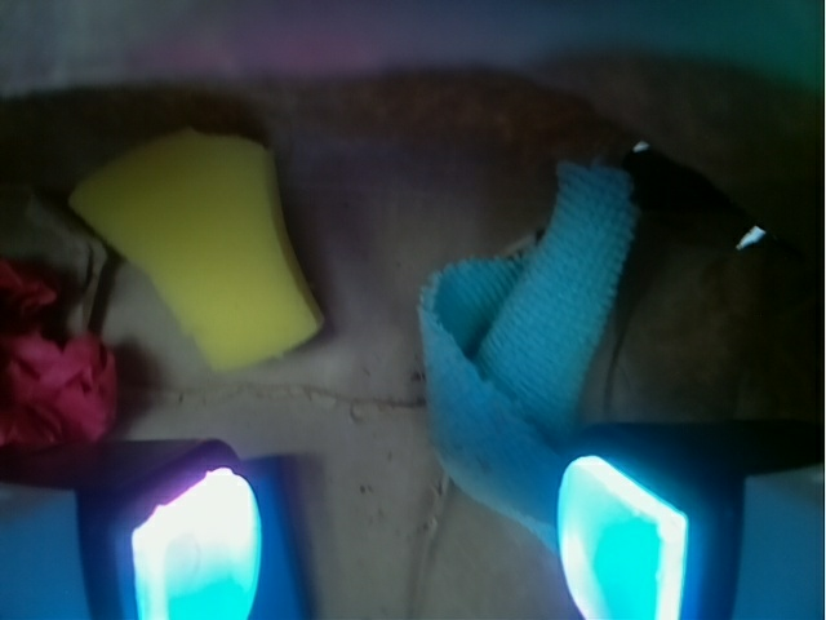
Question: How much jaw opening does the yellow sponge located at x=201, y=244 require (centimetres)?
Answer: 3.7cm

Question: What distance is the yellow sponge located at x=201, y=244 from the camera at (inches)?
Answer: 3.7in

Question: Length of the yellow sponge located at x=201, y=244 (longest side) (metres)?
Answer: 0.057m

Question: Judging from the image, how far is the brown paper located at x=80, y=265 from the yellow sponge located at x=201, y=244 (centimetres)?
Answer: 4.2cm

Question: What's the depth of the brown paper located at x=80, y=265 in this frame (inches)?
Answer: 4.2in

